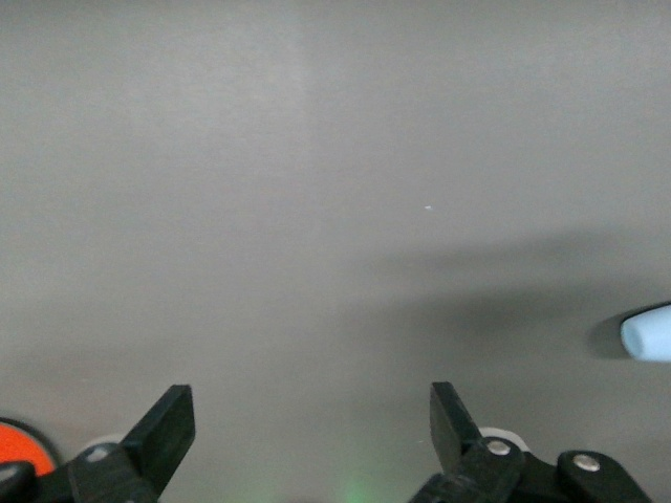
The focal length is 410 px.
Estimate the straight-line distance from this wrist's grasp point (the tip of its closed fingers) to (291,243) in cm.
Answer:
38.1

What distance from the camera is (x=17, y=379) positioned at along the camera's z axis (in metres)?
0.590

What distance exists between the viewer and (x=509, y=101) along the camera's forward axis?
488 millimetres

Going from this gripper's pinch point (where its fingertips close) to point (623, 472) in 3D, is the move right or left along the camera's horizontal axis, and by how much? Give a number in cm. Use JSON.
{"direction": "right", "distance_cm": 7.7}

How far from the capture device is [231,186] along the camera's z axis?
1.697 feet

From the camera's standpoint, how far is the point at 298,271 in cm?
54.3

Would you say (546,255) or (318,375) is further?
(318,375)

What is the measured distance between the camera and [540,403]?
0.587 meters

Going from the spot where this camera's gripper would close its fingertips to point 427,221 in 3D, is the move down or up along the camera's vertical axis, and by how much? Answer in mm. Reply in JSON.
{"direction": "up", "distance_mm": 107}

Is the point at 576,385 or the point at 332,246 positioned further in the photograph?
the point at 576,385

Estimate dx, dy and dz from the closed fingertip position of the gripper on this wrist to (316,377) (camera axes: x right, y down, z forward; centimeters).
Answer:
(-2.2, 11.2, 41.7)

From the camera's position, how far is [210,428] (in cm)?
60.5

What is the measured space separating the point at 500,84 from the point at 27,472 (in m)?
0.536

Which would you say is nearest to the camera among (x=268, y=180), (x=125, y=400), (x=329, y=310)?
(x=268, y=180)

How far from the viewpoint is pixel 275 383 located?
58.5 cm

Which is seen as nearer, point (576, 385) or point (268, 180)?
point (268, 180)

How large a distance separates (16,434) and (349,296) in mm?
520

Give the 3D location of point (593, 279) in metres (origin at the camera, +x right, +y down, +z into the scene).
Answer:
(0.342, 0.031, 0.541)

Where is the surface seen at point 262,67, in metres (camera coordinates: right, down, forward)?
(-0.091, -0.225, 0.483)

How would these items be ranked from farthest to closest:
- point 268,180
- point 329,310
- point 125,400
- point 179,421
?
point 125,400 → point 329,310 → point 268,180 → point 179,421

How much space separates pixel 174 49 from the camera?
47.9 centimetres

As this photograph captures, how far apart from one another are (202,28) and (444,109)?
0.989 ft

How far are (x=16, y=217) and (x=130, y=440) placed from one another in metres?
0.564

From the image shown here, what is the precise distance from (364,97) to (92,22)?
0.331 meters

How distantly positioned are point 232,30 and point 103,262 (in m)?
0.342

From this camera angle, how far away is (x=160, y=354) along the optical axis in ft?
1.891

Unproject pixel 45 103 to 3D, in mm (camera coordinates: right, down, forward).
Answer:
(-361, -188, 496)
